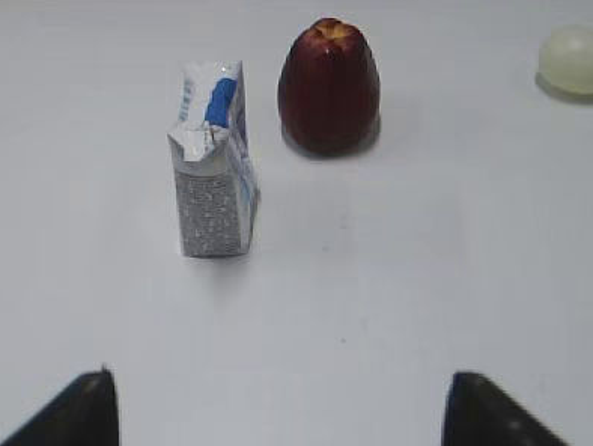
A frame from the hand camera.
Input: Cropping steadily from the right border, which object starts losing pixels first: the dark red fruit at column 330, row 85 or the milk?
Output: The dark red fruit
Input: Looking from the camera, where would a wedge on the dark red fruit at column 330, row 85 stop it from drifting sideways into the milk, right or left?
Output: Left
